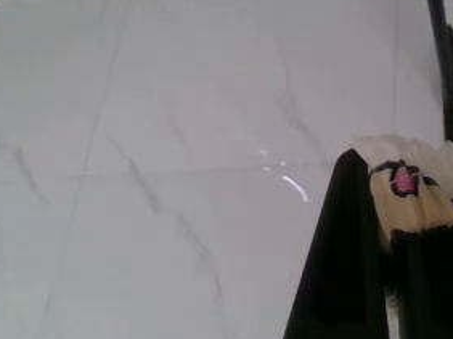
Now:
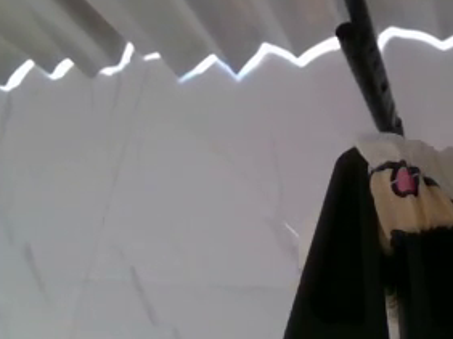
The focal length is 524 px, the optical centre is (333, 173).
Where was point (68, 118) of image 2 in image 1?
[55, 23]
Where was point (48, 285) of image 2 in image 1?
[42, 186]
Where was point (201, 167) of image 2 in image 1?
[200, 58]
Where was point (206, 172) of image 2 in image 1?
[206, 63]
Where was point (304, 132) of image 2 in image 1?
[308, 16]
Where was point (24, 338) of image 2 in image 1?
[18, 239]
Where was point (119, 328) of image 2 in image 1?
[120, 221]
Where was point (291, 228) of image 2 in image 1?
[299, 108]
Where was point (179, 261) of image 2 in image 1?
[181, 150]
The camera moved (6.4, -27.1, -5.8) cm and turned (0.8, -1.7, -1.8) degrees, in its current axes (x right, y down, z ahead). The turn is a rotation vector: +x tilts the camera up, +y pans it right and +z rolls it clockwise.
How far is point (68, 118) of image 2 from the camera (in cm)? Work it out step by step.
In image 1: (55, 23)
Lens distortion: small
Corrected for the turn = (55, 23) rotated by (-0.8, 1.7, 1.8) degrees = (80, 25)
Disparity in y = 25 - 118 = -93 px
Pixels from centre = 25 - 173 = -148 px
Depth = (focal length × move down - pixels from centre × move ahead) / disparity = (524 × (-27.1) - (-148) × (-5.8)) / (-93) = (-14200.4 - 858.4) / (-93) = -15058.8 / (-93) = 161.9 cm
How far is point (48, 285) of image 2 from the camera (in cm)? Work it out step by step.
In image 1: (42, 186)
Lens distortion: small
Corrected for the turn = (42, 186) rotated by (-0.8, 1.7, 1.8) degrees = (62, 184)
Disparity in y = 184 - 285 = -101 px
Pixels from centre = 184 - 173 = 11 px
Depth = (focal length × move down - pixels from centre × move ahead) / disparity = (524 × (-27.1) - 11 × (-5.8)) / (-101) = (-14200.4 - (-63.8)) / (-101) = -14136.6 / (-101) = 140.0 cm
